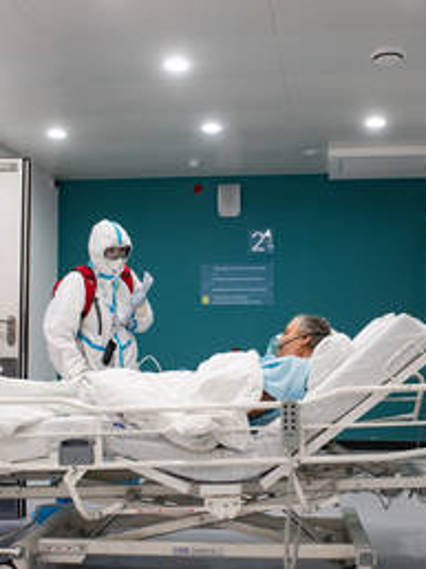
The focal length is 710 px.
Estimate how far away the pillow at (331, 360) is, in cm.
251.4
